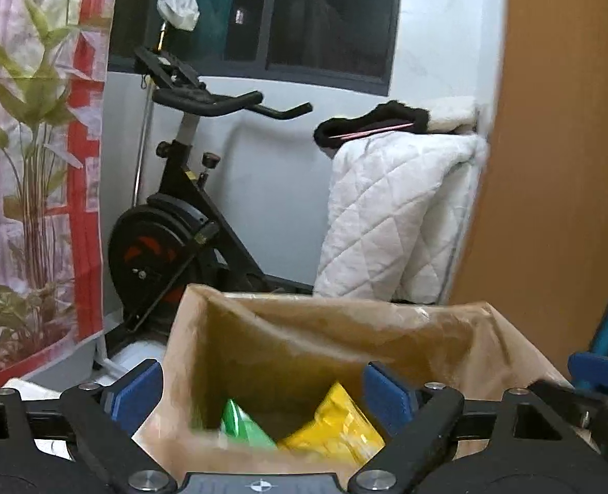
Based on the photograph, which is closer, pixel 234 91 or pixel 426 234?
pixel 426 234

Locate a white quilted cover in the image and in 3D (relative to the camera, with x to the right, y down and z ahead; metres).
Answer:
(399, 215), at (0.179, -0.059, 0.700)

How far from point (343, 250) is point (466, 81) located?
0.68 m

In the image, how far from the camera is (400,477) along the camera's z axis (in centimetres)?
5.9

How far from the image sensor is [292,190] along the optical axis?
48.03 inches

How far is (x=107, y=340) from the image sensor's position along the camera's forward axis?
44.14 inches

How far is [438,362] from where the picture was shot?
35.3cm

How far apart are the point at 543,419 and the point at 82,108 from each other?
933mm

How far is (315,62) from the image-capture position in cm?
120.4

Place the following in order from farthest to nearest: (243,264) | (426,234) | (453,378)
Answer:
(243,264) > (426,234) > (453,378)

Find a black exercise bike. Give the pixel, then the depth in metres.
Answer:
[177, 236], 1.069 metres

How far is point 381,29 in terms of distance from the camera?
1093mm

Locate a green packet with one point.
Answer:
(244, 424)

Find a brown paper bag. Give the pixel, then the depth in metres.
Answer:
[322,334], 0.332 metres

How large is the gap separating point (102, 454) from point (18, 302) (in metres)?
0.85

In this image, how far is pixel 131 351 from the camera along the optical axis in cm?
113.9

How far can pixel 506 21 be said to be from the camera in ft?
1.54

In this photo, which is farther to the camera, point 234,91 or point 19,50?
point 234,91

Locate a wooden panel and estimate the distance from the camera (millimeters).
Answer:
(570, 132), 492 millimeters

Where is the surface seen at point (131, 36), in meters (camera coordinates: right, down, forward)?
(-0.632, -0.817, 1.202)

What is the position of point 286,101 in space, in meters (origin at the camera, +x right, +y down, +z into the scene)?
(-0.049, -0.462, 1.157)

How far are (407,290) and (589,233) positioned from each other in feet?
1.31
